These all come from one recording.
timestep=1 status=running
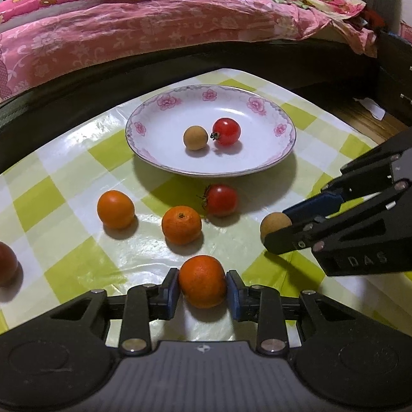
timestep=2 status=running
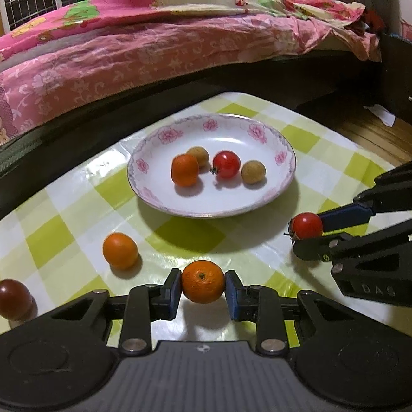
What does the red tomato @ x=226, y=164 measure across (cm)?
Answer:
3.0 centimetres
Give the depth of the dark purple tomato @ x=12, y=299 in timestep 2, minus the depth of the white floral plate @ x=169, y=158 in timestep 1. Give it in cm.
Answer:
-8.6 centimetres
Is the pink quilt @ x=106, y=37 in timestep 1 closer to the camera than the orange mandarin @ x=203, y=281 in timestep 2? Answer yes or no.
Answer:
No
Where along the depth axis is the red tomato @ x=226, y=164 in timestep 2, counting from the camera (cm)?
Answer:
24.1 centimetres
